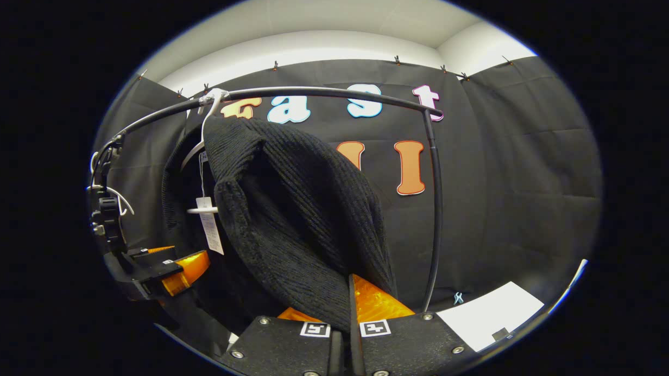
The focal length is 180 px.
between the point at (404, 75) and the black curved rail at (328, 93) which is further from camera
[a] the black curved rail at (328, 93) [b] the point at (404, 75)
[b]
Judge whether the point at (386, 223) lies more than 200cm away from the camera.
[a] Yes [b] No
[b]
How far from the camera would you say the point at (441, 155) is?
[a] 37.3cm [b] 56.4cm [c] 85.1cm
[c]
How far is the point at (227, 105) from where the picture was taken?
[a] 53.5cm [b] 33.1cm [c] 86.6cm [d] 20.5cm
[c]
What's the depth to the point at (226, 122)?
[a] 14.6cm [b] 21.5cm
[a]
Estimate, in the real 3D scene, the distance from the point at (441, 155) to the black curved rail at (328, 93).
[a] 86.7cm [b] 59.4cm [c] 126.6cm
[a]
